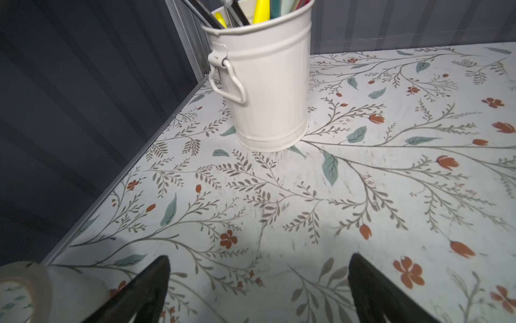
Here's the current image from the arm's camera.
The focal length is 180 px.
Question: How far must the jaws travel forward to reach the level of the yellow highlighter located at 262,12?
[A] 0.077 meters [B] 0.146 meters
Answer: B

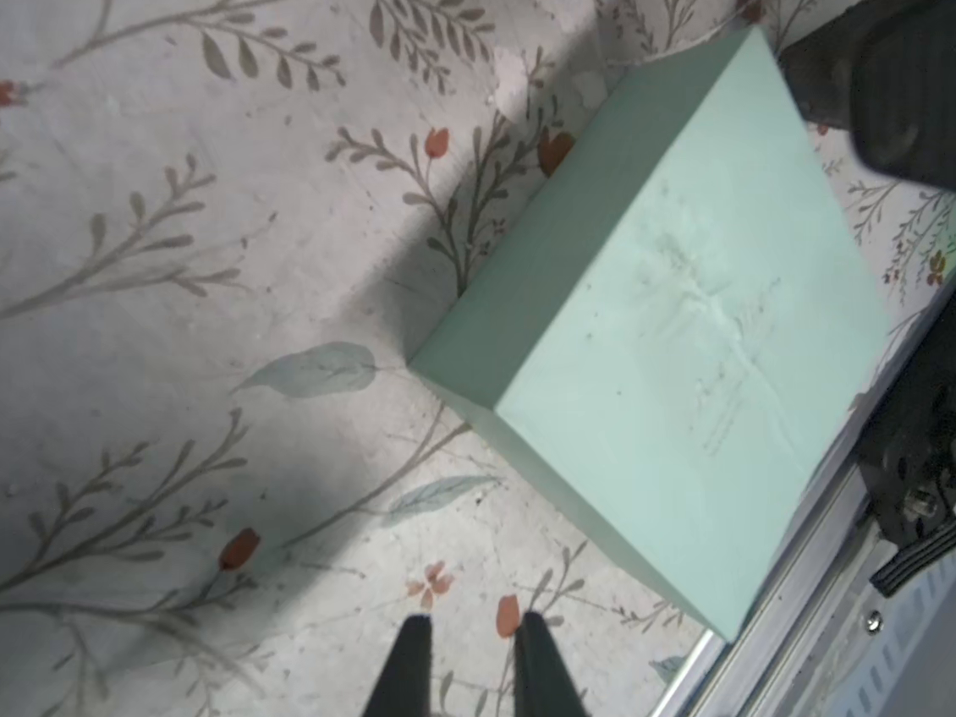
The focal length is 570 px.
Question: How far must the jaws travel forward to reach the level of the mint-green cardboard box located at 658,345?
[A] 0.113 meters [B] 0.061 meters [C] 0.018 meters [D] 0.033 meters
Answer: D

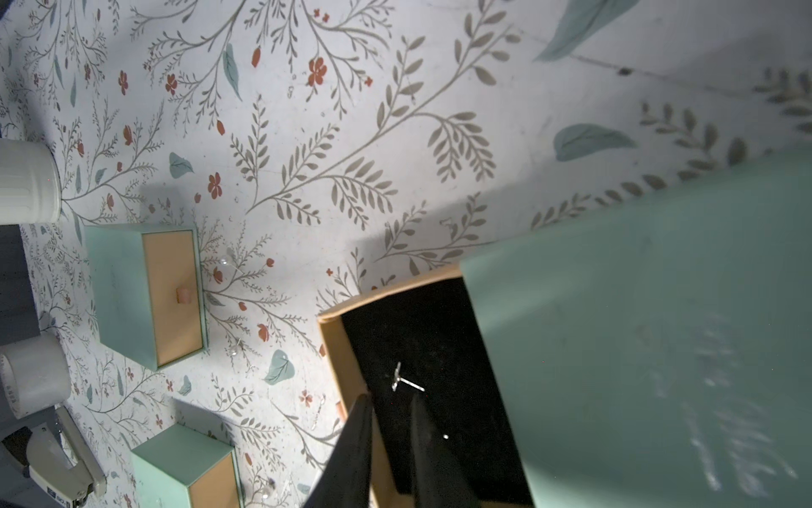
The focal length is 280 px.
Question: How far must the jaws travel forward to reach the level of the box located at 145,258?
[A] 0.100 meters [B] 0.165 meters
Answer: A

